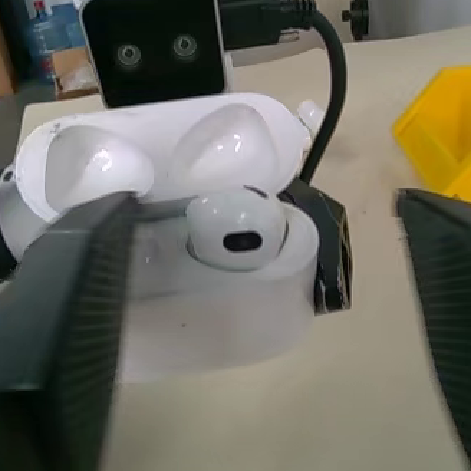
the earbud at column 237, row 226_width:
0.016 metres
